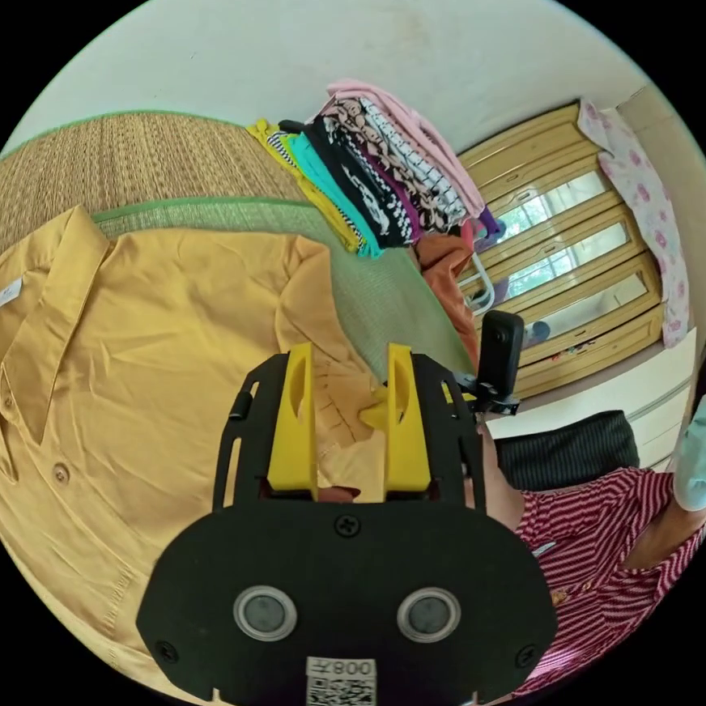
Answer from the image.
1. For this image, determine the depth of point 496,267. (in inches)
Around 50 inches
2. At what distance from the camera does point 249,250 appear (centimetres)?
Around 23 centimetres
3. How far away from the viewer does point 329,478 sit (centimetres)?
Around 23 centimetres
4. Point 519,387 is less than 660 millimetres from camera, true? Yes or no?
No
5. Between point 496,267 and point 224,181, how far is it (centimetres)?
Around 157 centimetres
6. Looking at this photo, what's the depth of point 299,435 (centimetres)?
Around 7 centimetres
